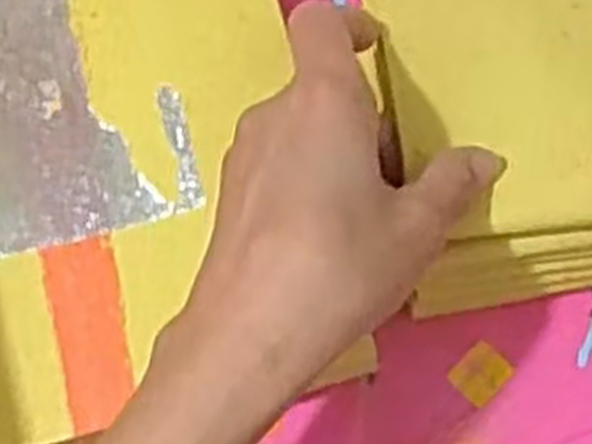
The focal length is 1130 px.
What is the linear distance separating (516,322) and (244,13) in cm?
15.8

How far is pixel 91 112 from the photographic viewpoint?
0.411 metres

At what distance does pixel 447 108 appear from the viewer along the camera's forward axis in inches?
15.76

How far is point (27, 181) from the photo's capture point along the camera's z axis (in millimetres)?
404

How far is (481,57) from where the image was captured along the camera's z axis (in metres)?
0.411

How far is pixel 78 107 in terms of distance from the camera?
0.412 metres

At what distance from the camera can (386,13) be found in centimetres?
41.4

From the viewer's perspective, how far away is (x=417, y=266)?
33.1 cm

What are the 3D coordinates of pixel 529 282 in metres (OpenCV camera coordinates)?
(0.086, 0.022, 0.420)

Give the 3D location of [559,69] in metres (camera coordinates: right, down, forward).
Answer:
(0.096, -0.056, 0.410)

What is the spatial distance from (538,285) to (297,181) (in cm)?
13.8

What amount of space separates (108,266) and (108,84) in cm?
6.8

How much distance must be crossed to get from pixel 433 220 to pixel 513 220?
5.8cm

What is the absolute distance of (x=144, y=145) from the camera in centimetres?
40.7

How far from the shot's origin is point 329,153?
1.077 feet

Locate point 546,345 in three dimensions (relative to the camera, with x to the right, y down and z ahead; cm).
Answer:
(9.6, 4.7, 43.8)

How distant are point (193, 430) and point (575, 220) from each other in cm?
16.4
